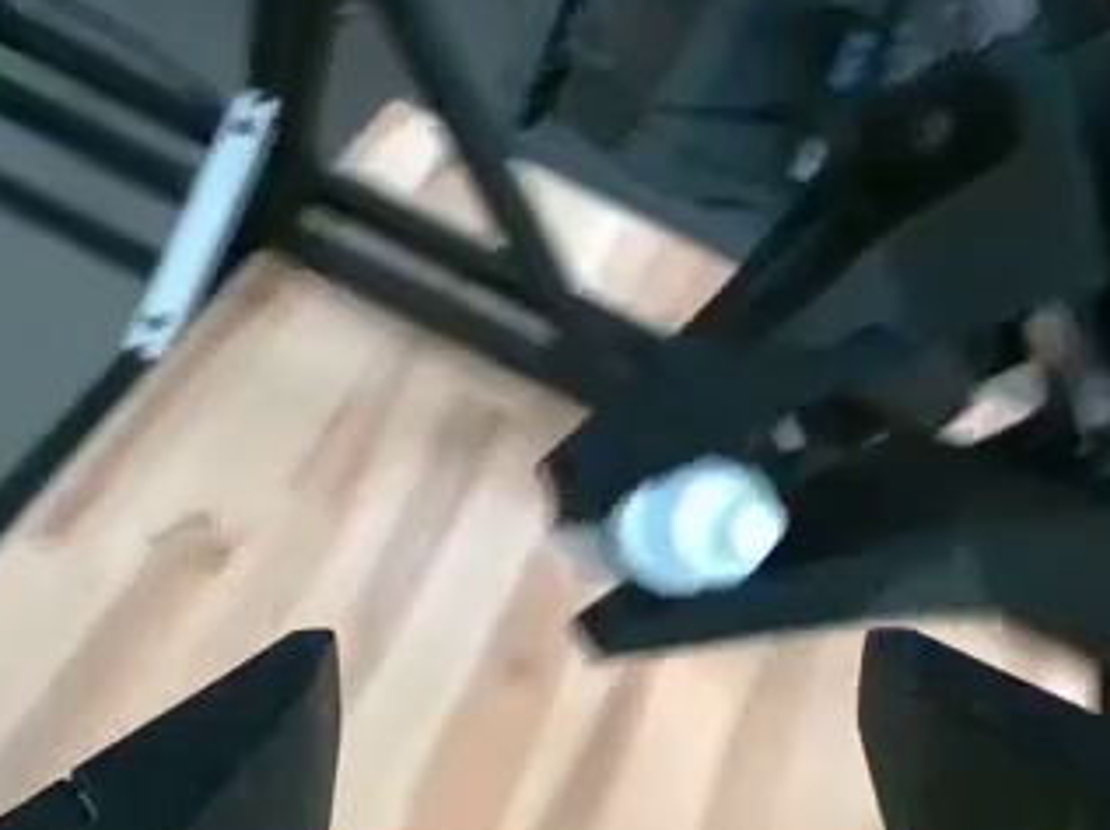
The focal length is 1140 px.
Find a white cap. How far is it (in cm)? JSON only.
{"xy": [698, 523], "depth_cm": 14.7}
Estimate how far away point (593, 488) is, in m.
0.15
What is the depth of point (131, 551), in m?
0.56
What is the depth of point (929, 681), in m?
0.10
